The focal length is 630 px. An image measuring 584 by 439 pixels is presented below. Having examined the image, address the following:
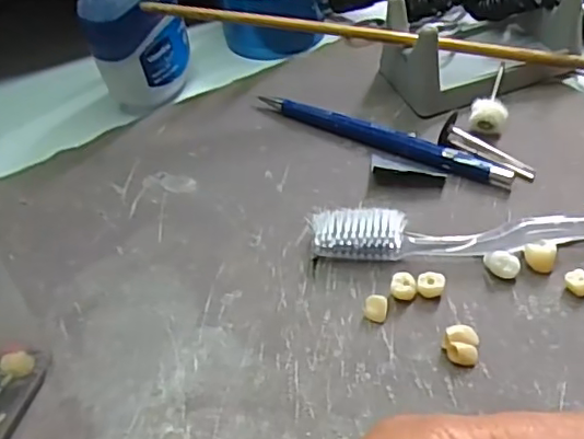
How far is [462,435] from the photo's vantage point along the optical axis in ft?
0.419

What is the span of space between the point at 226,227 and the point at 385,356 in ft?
0.306

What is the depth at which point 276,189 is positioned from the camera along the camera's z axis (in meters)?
0.285

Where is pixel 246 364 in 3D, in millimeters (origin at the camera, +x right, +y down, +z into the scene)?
(-15, 51, 222)

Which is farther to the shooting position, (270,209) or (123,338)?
(270,209)

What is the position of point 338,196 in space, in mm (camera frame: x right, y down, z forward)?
(21, -10, 277)

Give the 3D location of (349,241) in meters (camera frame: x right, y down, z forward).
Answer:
(0.023, 0.009, 0.245)

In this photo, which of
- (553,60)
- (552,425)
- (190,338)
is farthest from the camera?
(553,60)

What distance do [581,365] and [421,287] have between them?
0.063m

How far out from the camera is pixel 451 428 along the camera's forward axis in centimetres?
12.9

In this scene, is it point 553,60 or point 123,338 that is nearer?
point 123,338

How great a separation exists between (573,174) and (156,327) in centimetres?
18.6

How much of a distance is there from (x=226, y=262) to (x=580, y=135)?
0.566ft

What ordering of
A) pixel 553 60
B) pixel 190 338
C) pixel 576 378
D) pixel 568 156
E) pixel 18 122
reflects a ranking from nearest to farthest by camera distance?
1. pixel 576 378
2. pixel 190 338
3. pixel 568 156
4. pixel 553 60
5. pixel 18 122

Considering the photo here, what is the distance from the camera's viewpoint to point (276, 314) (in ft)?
0.772

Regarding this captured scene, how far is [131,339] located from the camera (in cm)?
23.9

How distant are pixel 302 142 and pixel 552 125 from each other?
4.77 inches

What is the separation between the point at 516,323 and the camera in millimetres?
215

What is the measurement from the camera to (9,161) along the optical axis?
32.5 cm

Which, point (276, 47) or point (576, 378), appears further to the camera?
point (276, 47)

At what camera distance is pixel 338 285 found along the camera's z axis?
24.1 centimetres

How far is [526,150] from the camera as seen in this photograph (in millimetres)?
279

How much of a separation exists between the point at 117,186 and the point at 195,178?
3.4 cm
